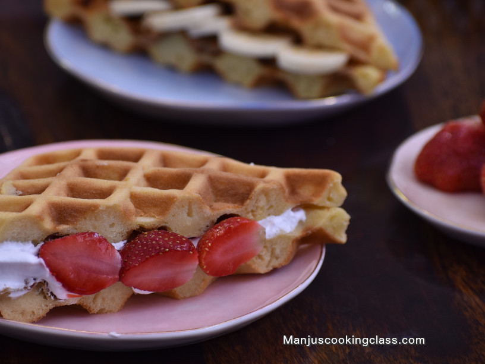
Depth reading at the white plate at pixel 72,320, in cm? Along the camera's viewing axis, the white plate at pixel 72,320 is 35.2 cm out.
For the log: distance between the white plate at pixel 72,320 and the red strawberry at pixel 82,261, in cm? Going straight from the white plate at pixel 72,320 to the red strawberry at pixel 82,261 covers 2.4 cm.
Figure out whether the surface at 462,253 or the red strawberry at pixel 82,261 is nearer the camera. Of the red strawberry at pixel 82,261 and the surface at 462,253, the lower depth value goes to the red strawberry at pixel 82,261.
What's the distance from my viewpoint to the surface at 286,332, in cm? The distance from the camera to the surface at 286,332 is 37.1 cm.
Could you estimate how far the surface at 260,223 is from the camera, in cm? The depth at the surface at 260,223 is 38.3 cm.
Distance between the surface at 286,332 and the surface at 260,223 please
Measure in cm. The distance separating the surface at 286,332 and the surface at 260,223 is roughly 4.7 cm.
